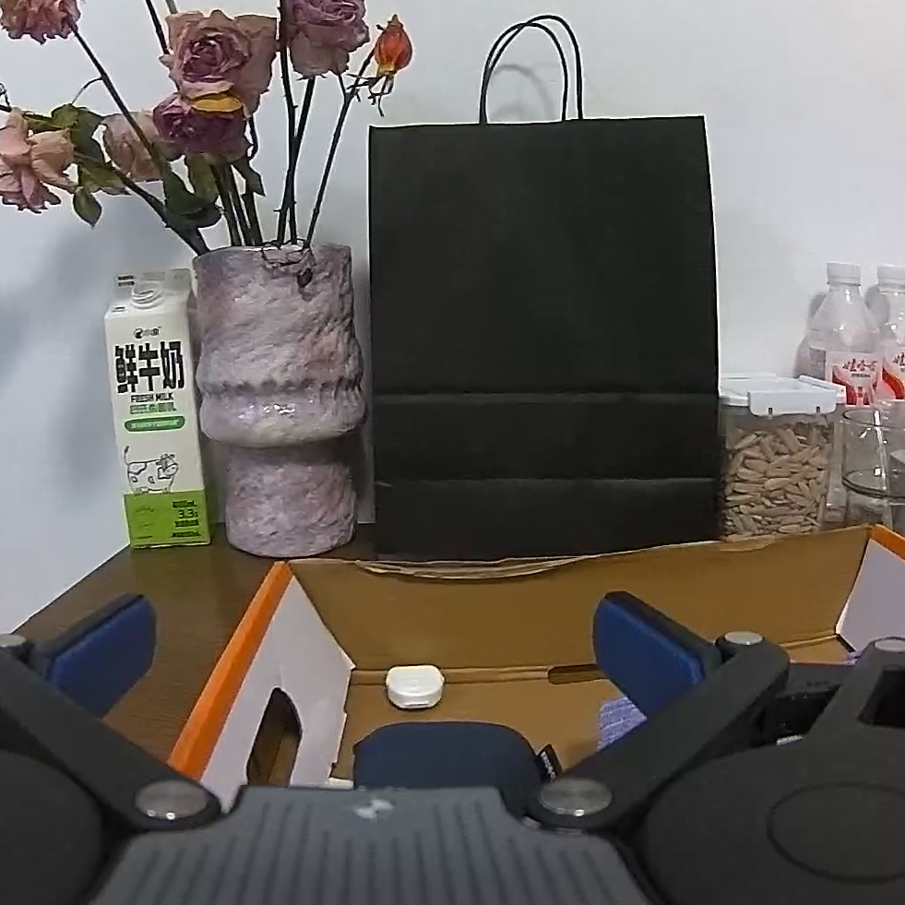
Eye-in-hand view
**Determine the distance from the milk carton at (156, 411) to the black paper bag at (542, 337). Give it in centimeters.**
approximately 31.4cm

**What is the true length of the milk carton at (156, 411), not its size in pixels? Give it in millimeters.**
approximately 237mm

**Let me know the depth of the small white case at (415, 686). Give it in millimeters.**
approximately 320mm

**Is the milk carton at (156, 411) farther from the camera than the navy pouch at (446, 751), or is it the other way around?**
the milk carton

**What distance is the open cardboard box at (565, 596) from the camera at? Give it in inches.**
approximately 13.1in

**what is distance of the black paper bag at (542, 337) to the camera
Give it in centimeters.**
approximately 47.8cm

